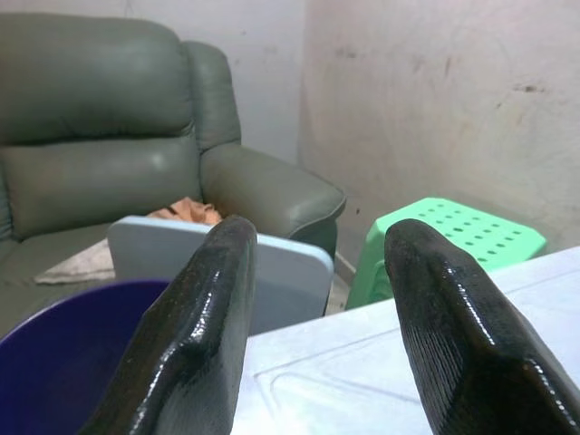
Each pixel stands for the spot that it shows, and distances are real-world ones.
Now find how far the point at (362, 361) is from the point at (286, 362). Reply in plain English. Answer: Somewhere around 4.2 cm.
Now find how far the point at (330, 195) is from the point at (454, 162). Reply in plain English. Answer: Somewhere around 32.7 cm.
Now find how far the point at (550, 106) is from the point at (76, 242). Reply in plain English. Answer: Somewhere around 110.0 cm.
